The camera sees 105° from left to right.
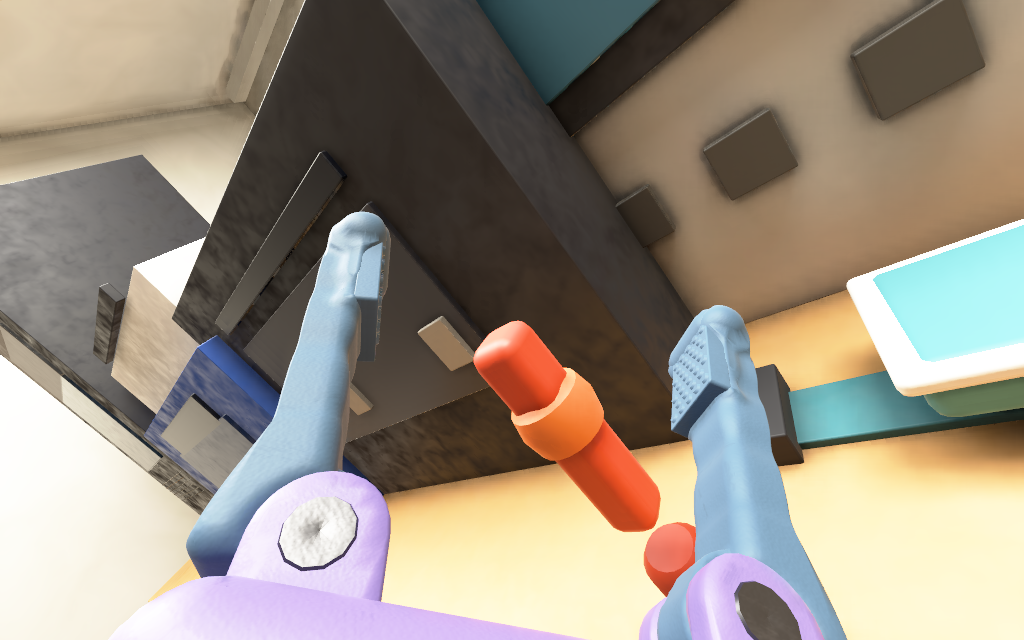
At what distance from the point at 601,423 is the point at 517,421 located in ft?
0.119

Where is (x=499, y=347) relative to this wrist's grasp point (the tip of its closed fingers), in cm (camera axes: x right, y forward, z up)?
(-1.5, 2.4, -1.9)

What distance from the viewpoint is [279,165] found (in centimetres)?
40.5

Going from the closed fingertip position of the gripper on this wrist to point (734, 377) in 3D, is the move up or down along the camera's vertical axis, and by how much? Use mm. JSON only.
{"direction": "down", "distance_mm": 24}

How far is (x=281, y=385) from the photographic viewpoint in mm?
671

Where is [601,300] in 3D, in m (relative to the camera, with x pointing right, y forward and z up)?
(0.078, 0.344, 0.017)

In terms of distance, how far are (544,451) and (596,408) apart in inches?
1.14

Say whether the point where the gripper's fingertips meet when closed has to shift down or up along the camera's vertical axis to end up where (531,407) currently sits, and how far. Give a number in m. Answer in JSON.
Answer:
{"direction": "down", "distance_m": 0.045}

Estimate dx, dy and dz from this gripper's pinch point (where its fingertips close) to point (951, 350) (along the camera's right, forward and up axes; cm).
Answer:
(23.6, 8.7, -2.6)

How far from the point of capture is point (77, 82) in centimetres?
217.9

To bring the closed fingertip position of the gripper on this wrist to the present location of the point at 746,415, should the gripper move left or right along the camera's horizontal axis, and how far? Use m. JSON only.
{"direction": "right", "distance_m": 0.047}

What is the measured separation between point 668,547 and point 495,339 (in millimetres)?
146

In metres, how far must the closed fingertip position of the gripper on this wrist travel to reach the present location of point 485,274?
0.248

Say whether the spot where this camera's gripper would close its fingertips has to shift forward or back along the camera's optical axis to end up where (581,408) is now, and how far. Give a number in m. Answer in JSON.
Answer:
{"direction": "forward", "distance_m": 0.029}

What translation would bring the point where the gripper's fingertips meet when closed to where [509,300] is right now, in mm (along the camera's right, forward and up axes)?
(-12, 249, 10)

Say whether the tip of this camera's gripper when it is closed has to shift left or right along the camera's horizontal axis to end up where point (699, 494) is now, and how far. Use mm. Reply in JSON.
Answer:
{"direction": "right", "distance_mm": 33}

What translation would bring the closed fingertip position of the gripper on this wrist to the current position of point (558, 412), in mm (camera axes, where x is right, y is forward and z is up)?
(9, 27, -46)

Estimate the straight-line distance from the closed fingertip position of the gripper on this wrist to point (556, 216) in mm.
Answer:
223

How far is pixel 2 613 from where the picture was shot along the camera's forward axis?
1.626m

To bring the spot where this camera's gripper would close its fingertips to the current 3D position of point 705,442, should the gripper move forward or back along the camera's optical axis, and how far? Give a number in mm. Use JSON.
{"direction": "back", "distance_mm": 35}
